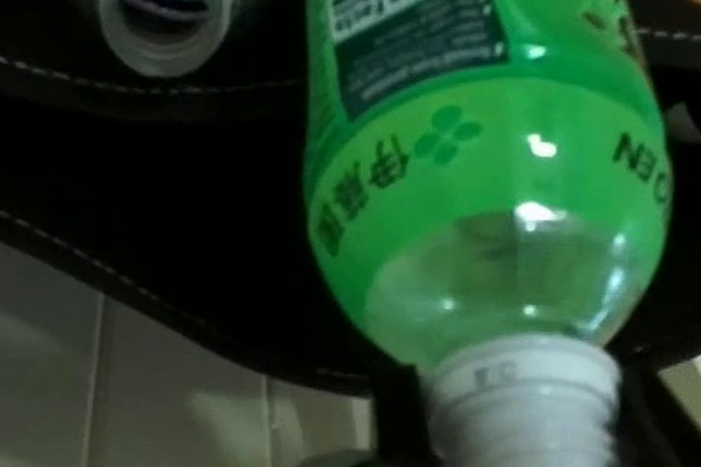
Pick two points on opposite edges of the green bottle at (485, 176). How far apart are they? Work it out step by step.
True size ≈ 6.0 cm
Edges: (304, 183), (670, 169)
Size in pixels = √((670 − 304)² + (183 − 169)²) = 366 px
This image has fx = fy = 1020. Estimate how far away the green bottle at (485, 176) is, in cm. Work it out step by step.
Depth = focal length × true size ÷ size in pixels = 1020 × 6.0 ÷ 366 = 16.7 cm
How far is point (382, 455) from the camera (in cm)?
13.9
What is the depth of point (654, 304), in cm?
33.6
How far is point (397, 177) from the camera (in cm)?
16.0
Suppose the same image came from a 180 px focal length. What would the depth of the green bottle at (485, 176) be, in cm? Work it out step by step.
Depth = focal length × true size ÷ size in pixels = 180 × 6.0 ÷ 366 = 3.0 cm
